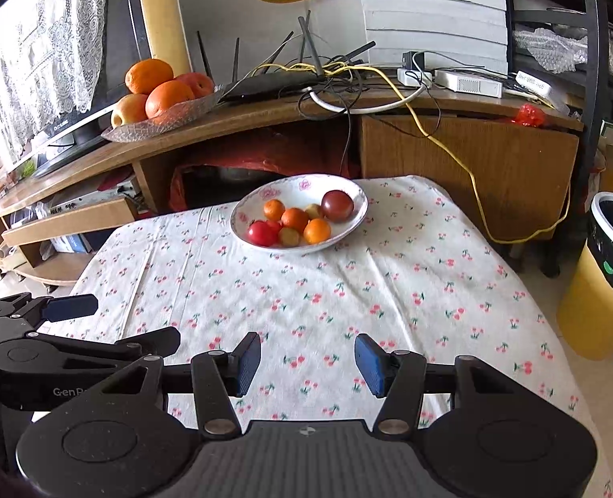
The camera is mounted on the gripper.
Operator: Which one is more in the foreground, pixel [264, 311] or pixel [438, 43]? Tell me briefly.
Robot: Pixel [264, 311] is nearer.
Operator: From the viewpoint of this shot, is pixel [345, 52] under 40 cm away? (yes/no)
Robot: No.
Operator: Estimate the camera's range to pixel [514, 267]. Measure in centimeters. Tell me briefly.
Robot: Roughly 60.6 cm.
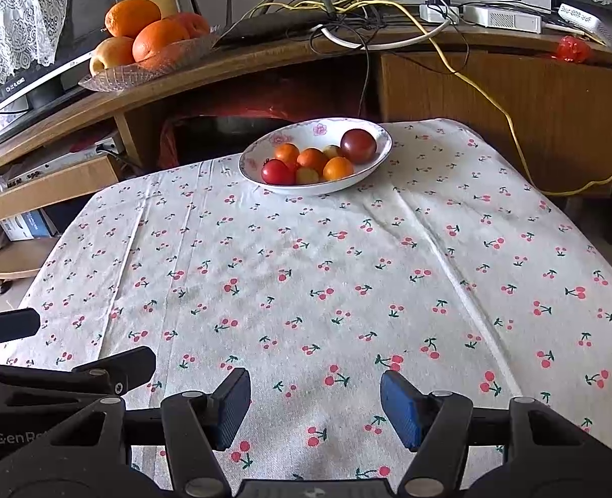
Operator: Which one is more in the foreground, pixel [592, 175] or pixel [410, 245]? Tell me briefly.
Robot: Pixel [410, 245] is nearer.
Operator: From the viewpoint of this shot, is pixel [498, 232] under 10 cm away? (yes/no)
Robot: No.
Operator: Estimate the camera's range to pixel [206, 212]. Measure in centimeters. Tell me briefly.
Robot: Roughly 42.6 cm.
